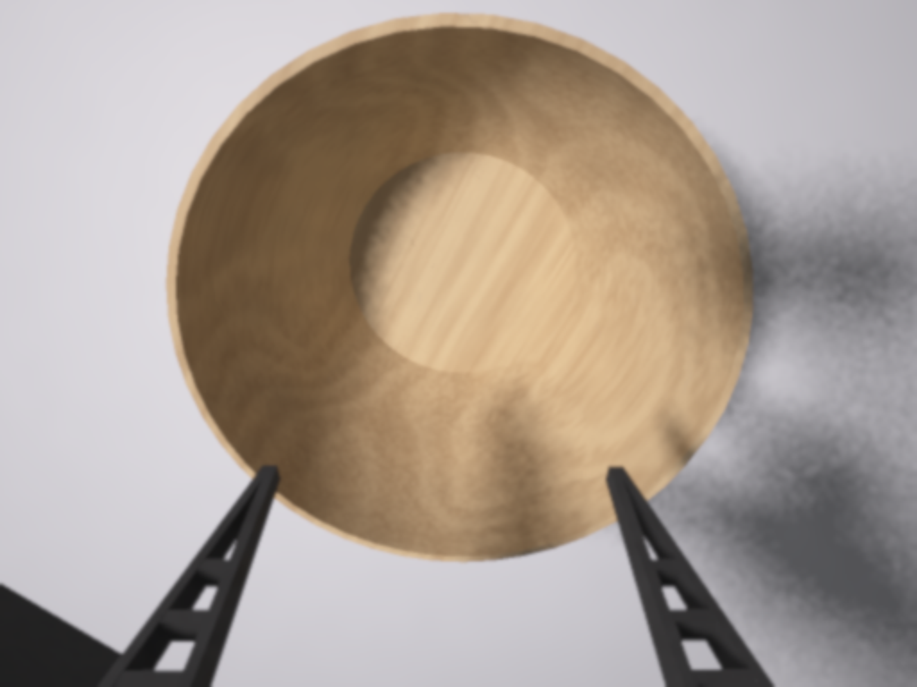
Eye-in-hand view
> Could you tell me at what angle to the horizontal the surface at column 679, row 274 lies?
Around 72 deg
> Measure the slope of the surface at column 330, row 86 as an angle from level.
Around 77 deg
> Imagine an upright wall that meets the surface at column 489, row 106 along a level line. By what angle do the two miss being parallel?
Around 26 deg
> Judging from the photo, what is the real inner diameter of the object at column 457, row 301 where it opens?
Around 146 millimetres
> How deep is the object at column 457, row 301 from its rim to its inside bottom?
Around 73 millimetres
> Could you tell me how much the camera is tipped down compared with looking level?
Around 66 deg
